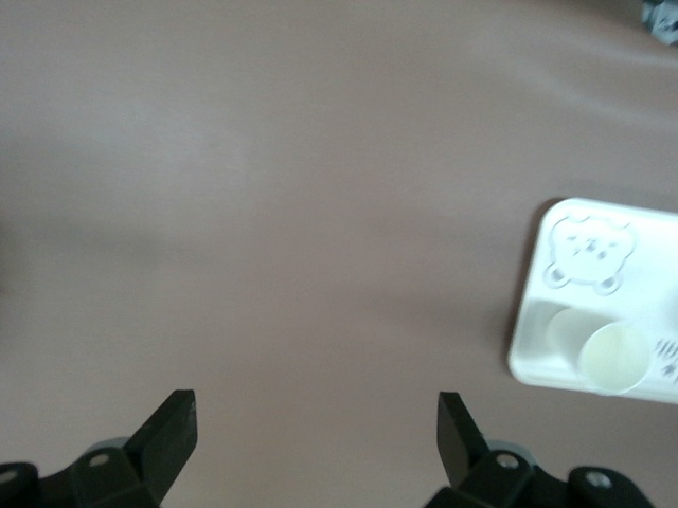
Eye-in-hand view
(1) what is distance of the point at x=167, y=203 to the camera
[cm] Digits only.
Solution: 44.7
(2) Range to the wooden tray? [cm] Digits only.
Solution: Not in the image
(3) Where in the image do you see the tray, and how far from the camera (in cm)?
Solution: x=657, y=243, 47.0 centimetres
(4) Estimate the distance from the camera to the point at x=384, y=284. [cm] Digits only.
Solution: 47.0
